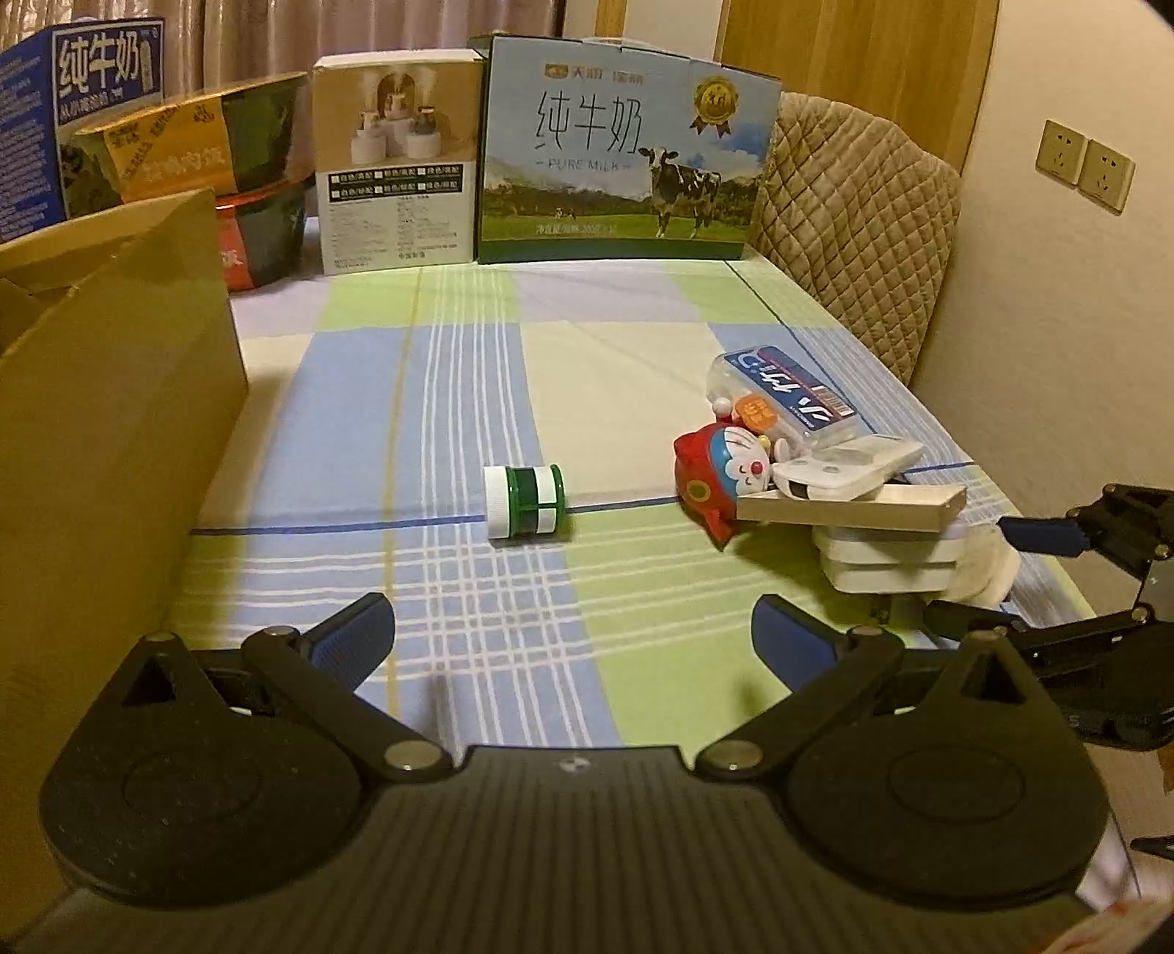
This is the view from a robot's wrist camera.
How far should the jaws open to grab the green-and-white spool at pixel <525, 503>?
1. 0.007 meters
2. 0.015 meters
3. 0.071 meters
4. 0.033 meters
4

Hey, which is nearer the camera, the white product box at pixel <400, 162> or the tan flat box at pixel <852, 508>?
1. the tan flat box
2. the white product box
1

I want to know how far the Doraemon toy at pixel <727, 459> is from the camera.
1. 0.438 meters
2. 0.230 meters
2

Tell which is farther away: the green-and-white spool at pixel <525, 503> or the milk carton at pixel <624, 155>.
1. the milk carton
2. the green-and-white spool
1

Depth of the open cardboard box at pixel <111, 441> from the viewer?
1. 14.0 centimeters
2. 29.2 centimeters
1

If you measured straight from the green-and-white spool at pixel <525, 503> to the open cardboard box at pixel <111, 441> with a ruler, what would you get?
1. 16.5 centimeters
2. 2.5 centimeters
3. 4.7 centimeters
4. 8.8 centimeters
1

